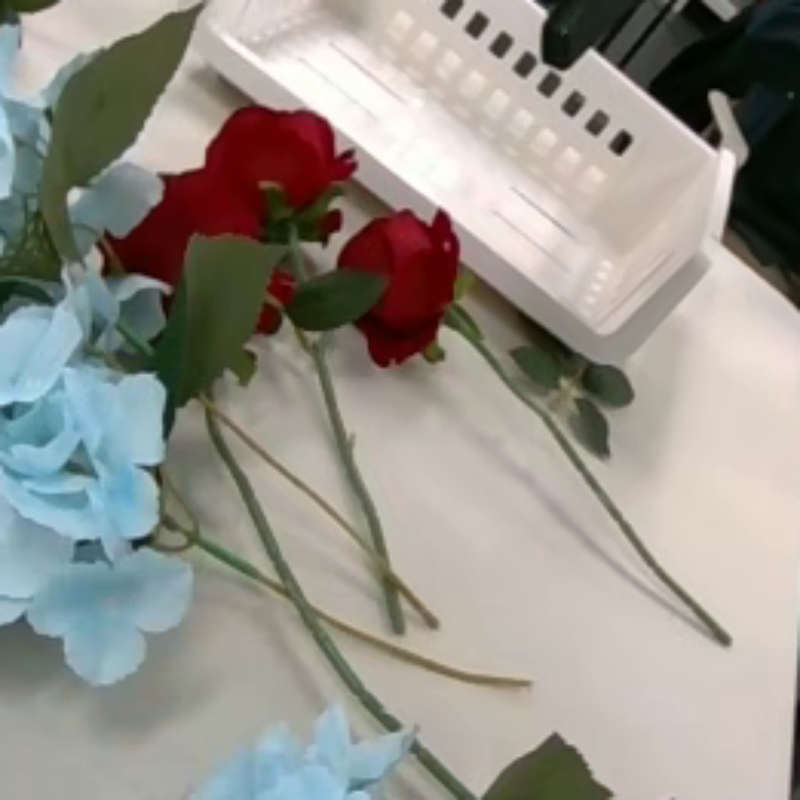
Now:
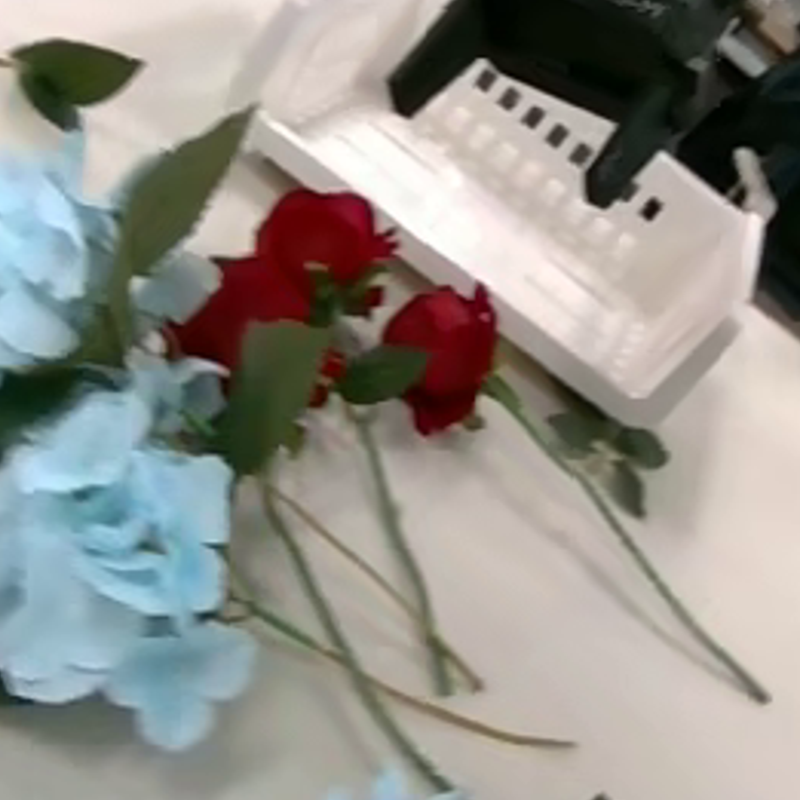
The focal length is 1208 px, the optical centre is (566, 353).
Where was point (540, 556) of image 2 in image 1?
[500, 492]
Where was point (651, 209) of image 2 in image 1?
[621, 143]
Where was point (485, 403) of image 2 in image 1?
[446, 334]
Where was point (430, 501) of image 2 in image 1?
[386, 433]
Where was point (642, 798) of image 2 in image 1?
[597, 739]
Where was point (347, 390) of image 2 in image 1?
[300, 315]
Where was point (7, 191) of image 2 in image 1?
out of view
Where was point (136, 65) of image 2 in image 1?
out of view
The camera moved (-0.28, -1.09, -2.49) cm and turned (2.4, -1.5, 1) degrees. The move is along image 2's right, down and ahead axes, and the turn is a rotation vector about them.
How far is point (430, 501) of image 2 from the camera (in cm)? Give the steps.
In image 1: (386, 433)
Lens distortion: small
Corrected for the turn = (386, 433) rotated by (-2.4, 1.5, -1) degrees = (419, 486)
Parallax in y = 486 - 501 = -15 px
Pixels from centre = 486 - 353 = 133 px
Depth = (focal length · move down - pixels from centre · move ahead) / parallax = (1208 · (-1.09) - 133 · (-2.49)) / (-15) = (-1316.72 - (-331.17)) / (-15) = -985.55 / (-15) = 65.7 cm
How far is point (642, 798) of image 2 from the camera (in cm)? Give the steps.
In image 1: (597, 739)
Lens distortion: small
Corrected for the turn = (597, 739) rotated by (-2.4, 1.5, -1) degrees = (637, 795)
Parallax in x = 637 - 642 = -5 px, too small to triangulate
Depth by eye ≈ 58.2 cm
